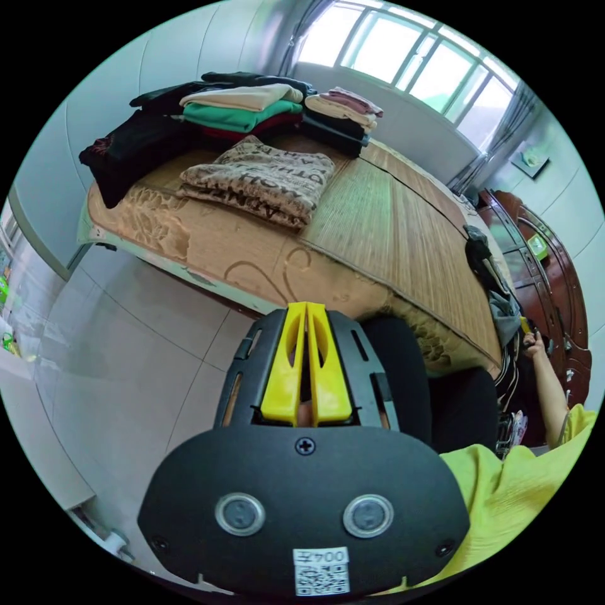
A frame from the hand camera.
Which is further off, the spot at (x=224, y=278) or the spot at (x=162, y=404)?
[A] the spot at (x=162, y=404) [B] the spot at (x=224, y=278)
[A] the spot at (x=162, y=404)
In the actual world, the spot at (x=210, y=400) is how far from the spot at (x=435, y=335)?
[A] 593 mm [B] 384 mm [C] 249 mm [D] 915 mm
[D] 915 mm
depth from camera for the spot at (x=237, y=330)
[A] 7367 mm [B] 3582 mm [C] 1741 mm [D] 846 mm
[D] 846 mm
